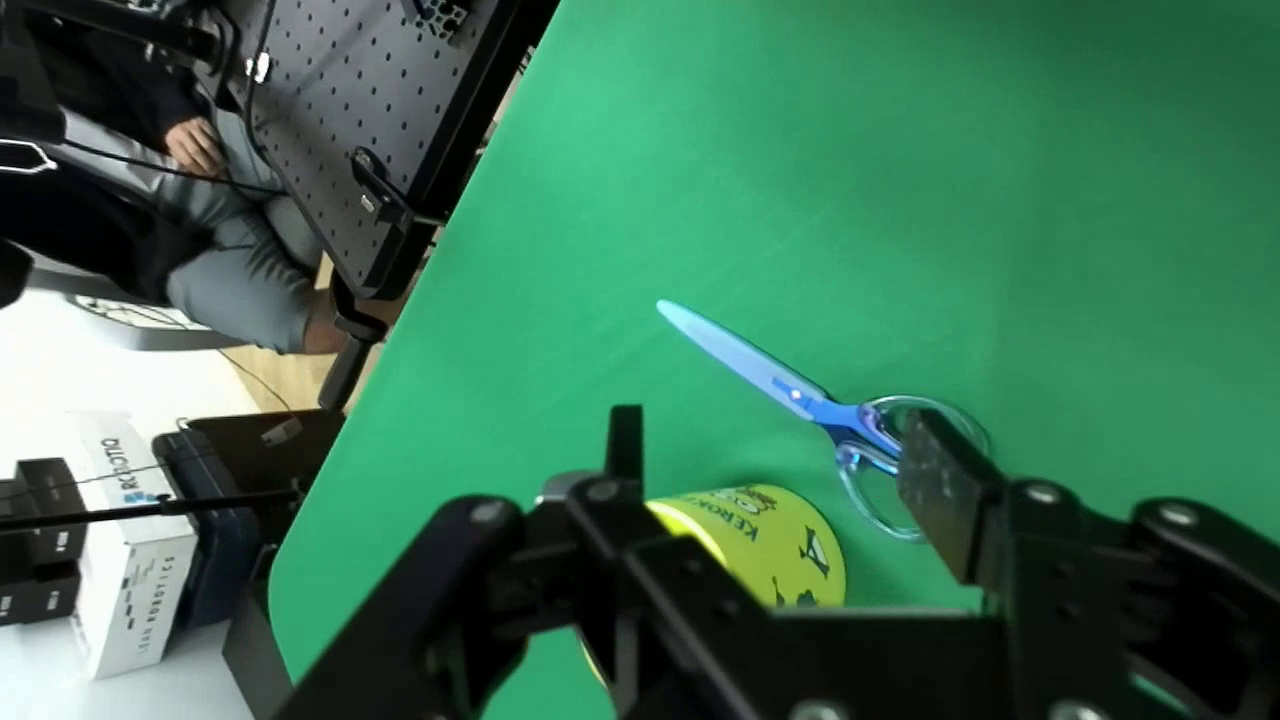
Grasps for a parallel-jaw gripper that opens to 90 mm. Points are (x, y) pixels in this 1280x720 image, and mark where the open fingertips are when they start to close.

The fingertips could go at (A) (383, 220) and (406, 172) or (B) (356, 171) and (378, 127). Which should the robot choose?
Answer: A

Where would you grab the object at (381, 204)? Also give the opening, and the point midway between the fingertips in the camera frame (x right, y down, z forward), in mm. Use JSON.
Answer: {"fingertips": [[379, 225], [417, 171]], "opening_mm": 59, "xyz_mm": [-188, -126, 560]}

